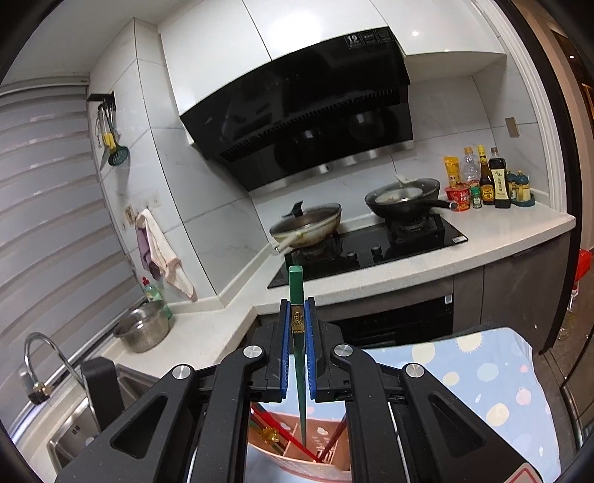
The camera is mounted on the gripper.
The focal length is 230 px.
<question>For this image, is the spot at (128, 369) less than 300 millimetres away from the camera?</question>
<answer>no</answer>
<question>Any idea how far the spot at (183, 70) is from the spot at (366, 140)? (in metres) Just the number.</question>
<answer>0.902</answer>
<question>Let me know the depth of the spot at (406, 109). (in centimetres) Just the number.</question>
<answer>76.1</answer>
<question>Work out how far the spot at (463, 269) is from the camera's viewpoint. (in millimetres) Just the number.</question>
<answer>555</answer>
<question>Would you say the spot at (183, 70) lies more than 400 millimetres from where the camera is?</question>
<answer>yes</answer>
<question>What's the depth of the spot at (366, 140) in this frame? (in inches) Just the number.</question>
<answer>36.5</answer>
